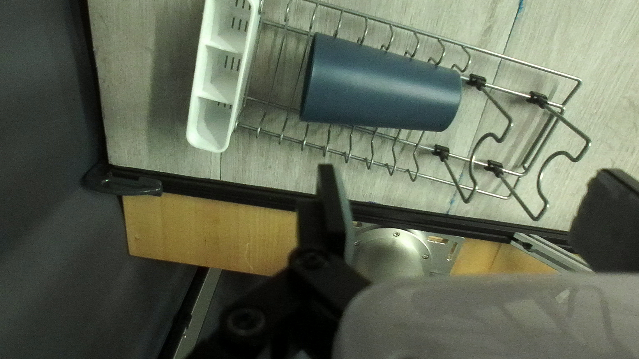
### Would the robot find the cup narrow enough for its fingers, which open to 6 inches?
Yes.

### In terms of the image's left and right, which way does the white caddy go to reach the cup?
right

